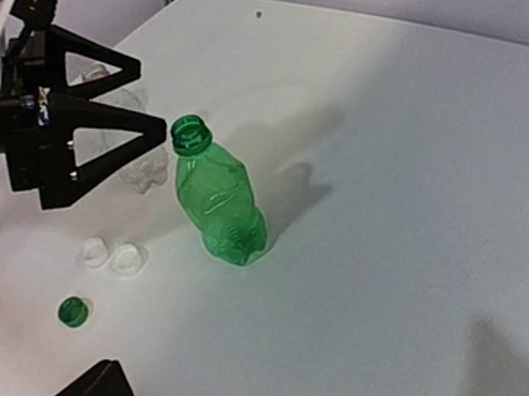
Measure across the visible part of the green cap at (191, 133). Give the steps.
Real span ≈ 3.0 cm
Edges: (191, 116), (191, 155)
Span in pixels = 155 - 116 = 39 px
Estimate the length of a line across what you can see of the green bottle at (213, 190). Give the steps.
Real span ≈ 6.1 cm
Edges: (182, 206), (248, 174)
Span in pixels = sqrt((248 - 182)^2 + (206 - 174)^2) = 73 px
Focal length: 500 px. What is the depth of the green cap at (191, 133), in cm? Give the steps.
Depth = focal length * real span / span in pixels = 500 * 3.0 / 39 = 38.5 cm
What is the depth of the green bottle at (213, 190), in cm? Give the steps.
Depth = focal length * real span / span in pixels = 500 * 6.1 / 73 = 41.8 cm
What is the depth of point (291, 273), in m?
0.440
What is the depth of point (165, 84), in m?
0.695
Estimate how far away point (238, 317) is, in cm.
41.3
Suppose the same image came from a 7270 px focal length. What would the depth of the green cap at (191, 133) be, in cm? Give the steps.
Depth = focal length * real span / span in pixels = 7270 * 3.0 / 39 = 559.2 cm
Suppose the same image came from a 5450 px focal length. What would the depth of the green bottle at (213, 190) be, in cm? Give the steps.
Depth = focal length * real span / span in pixels = 5450 * 6.1 / 73 = 455.4 cm
